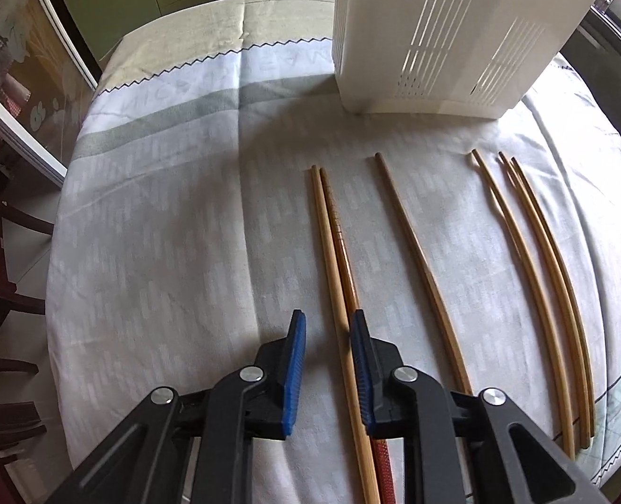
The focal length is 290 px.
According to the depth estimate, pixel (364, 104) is 16 centimetres from the camera.
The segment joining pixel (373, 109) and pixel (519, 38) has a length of 11 centimetres.
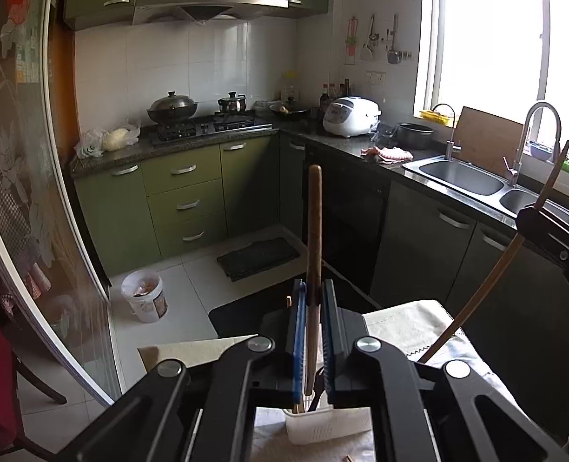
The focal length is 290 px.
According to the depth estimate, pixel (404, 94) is 147 centimetres from the camera.
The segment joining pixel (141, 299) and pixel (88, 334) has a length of 40 centimetres.
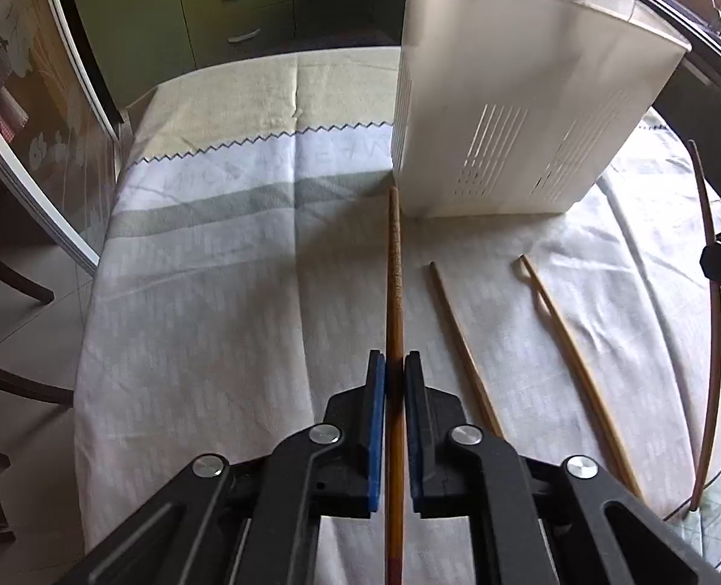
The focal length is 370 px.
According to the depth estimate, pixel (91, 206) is 81 centimetres from the camera.
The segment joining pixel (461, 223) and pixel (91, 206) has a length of 101 centimetres.
